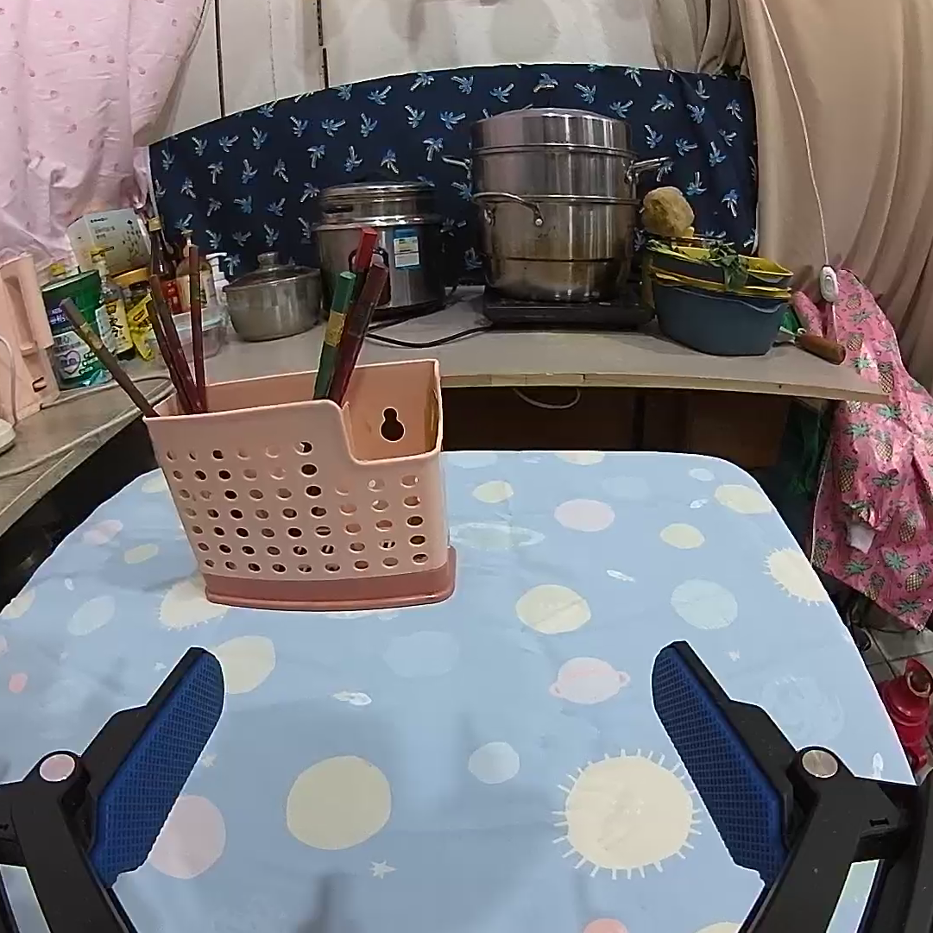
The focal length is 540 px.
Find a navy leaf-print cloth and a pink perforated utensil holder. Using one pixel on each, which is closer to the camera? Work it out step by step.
Navy leaf-print cloth: at (242, 179), depth ≈ 105.1 cm
Pink perforated utensil holder: at (304, 503), depth ≈ 31.6 cm
Comparison: 31.6 < 105.1
Closer to the camera: pink perforated utensil holder
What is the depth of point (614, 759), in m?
0.235
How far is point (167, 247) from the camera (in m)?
1.012
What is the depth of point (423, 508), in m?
0.323
